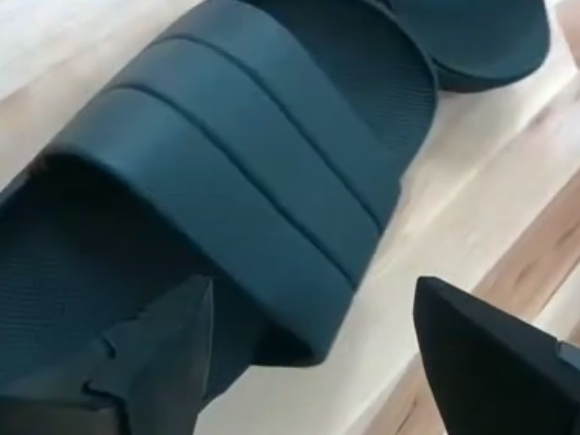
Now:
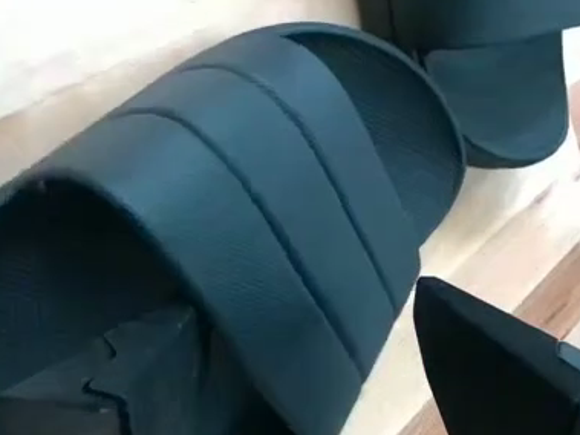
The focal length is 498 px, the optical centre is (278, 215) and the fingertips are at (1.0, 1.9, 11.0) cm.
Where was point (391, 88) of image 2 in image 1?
[353, 29]
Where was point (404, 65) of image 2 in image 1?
[365, 4]
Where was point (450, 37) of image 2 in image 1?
out of view
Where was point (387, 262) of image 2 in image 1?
[369, 194]
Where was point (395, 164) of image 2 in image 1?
[369, 101]
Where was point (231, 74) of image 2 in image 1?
[193, 43]
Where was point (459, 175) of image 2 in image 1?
[434, 100]
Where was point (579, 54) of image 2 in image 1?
out of view
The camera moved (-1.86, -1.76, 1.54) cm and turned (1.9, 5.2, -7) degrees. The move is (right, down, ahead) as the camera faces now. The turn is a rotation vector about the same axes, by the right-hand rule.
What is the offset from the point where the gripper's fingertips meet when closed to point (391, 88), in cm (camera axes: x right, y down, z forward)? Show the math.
Match in image 1: (353, 29)
Lens distortion: small
Corrected for the turn = (353, 29) rotated by (-1.9, -5.2, 7) degrees = (327, 57)
Parallax in x = 327 - 391 = -64 px
Pixels from centre = 327 - 278 = 49 px
Depth = (focal length * move right - pixels from centre * move ahead) / parallax = (498 * (-1.86) - 49 * 1.54) / (-64) = (-926.28 - 75.46) / (-64) = -1001.74 / (-64) = 15.7 cm
Right of the camera = (x - centre x) * depth / focal length = (391 - 278) * 15.7 / 498 = 3.6 cm
Down from the camera = (y - centre y) * depth / focal length = (88 - 215) * 15.7 / 498 = -4.0 cm
From the fingertips = (right, down, depth) - fingertips = (3.6, -4.0, 15.7) - (1.0, 1.9, 11.0) = (2.6, -5.9, 4.7) cm
Would closing now pinch that exact spot? no
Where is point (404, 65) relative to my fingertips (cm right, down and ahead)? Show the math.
Match in image 1: (365, 4)
Lens distortion: small
Corrected for the turn = (365, 4) rotated by (-1.9, -5.2, 7) degrees = (342, 35)
Parallax in x = 342 - 404 = -62 px
Pixels from centre = 342 - 278 = 64 px
Depth = (focal length * move right - pixels from centre * move ahead) / parallax = (498 * (-1.86) - 64 * 1.54) / (-62) = (-926.28 - 98.56) / (-62) = -1024.84 / (-62) = 16.5 cm
Right of the camera = (x - centre x) * depth / focal length = (404 - 278) * 16.5 / 498 = 4.2 cm
Down from the camera = (y - centre y) * depth / focal length = (65 - 215) * 16.5 / 498 = -5.0 cm
From the fingertips = (right, down, depth) - fingertips = (4.2, -5.0, 16.5) - (1.0, 1.9, 11.0) = (3.2, -6.9, 5.5) cm
Would closing now pinch that exact spot? no
